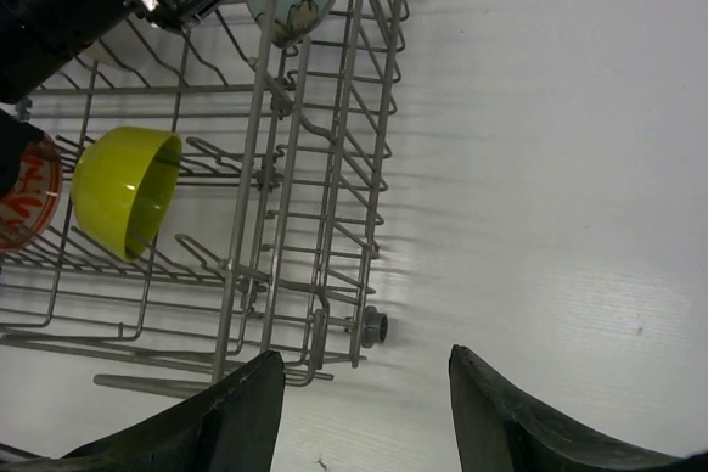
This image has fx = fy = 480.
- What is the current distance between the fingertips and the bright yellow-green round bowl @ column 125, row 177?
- roughly 0.29 m
